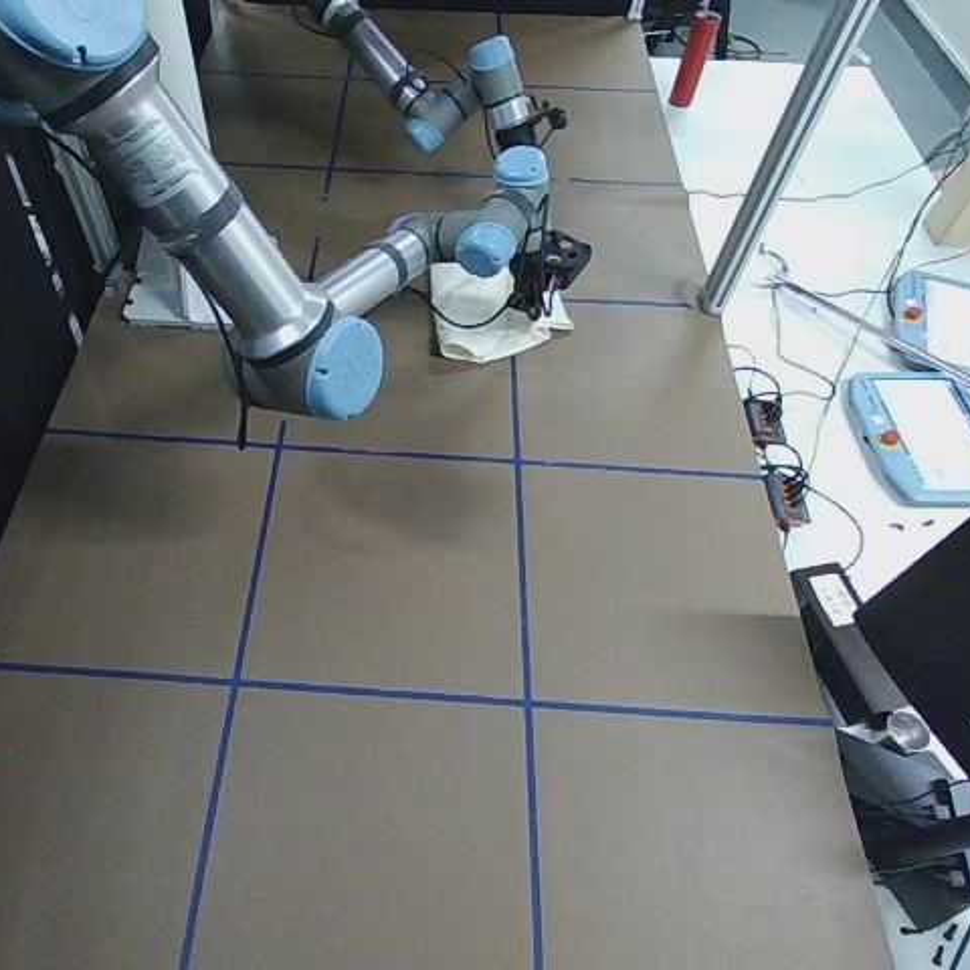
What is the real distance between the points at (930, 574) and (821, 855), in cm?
36.1
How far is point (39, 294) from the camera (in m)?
1.30
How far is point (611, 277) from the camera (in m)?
1.50
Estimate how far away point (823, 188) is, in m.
1.85
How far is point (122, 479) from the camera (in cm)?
121.2
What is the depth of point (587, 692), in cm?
101.5
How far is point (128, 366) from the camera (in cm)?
135.6
